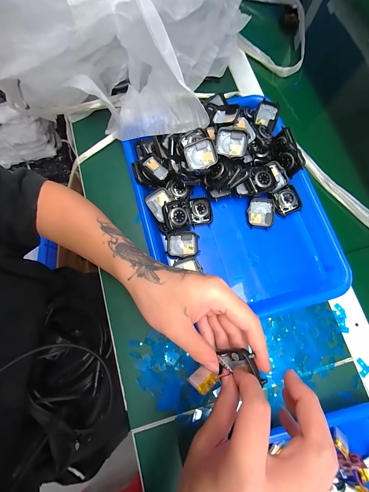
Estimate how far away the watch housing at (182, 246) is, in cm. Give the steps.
Opposite edges: (166, 244), (198, 244)
Physical span ≈ 4.5 cm
Apparent span = 198 − 166 = 32 px
Focal length ≈ 210 px
Distance = focal length × physical span / apparent span = 210 × 4.5 / 32 = 29.5 cm
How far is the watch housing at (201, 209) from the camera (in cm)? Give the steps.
Opposite edges: (198, 197), (202, 225)
Physical span ≈ 4.2 cm
Apparent span = √((202 − 198)² + (225 − 197)²) = 28 px
Distance = focal length × physical span / apparent span = 210 × 4.2 / 28 = 31.5 cm
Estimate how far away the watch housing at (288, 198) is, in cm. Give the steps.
Opposite edges: (286, 186), (298, 210)
Physical span ≈ 4.1 cm
Apparent span = √((298 − 286)² + (210 − 186)²) = 27 px
Distance = focal length × physical span / apparent span = 210 × 4.1 / 27 = 31.9 cm
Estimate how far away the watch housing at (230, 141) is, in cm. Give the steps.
Opposite edges: (215, 143), (248, 143)
Physical span ≈ 4.6 cm
Apparent span = 248 − 215 = 33 px
Distance = focal length × physical span / apparent span = 210 × 4.6 / 33 = 29.3 cm
